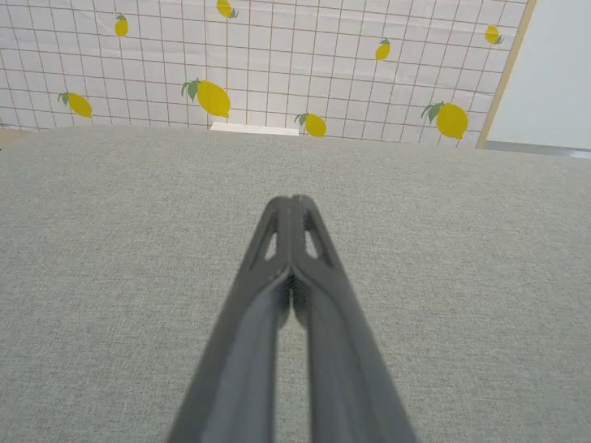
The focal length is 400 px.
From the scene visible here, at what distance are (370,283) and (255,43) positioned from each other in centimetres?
73.4

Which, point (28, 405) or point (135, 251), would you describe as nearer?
point (28, 405)

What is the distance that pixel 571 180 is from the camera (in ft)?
1.42

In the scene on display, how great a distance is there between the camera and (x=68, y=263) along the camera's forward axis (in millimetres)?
281

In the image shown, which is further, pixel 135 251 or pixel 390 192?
pixel 390 192

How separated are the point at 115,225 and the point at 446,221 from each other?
273 millimetres

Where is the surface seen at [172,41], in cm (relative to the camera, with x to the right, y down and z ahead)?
(-27.7, -40.6, 84.6)

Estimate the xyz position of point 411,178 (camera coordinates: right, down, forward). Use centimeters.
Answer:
(11.5, -4.3, 39.8)

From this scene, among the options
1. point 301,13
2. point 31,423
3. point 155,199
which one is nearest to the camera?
point 31,423

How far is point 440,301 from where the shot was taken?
0.895 ft

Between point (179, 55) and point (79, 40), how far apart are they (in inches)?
9.10

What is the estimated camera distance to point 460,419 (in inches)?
8.55

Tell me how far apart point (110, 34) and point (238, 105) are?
329mm

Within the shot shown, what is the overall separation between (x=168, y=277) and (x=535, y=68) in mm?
1173

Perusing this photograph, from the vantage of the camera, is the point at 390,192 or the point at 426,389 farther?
the point at 390,192

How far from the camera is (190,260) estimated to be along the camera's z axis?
288mm

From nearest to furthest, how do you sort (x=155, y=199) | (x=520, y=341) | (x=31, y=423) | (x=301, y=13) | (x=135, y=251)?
1. (x=31, y=423)
2. (x=520, y=341)
3. (x=135, y=251)
4. (x=155, y=199)
5. (x=301, y=13)

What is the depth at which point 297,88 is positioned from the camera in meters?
0.92

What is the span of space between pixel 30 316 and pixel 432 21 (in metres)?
0.89

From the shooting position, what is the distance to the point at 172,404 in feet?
0.70

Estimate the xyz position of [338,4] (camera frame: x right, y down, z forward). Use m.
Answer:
(0.091, -0.461, 0.803)

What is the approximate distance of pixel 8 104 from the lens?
936 millimetres

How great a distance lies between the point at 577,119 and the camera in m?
1.16
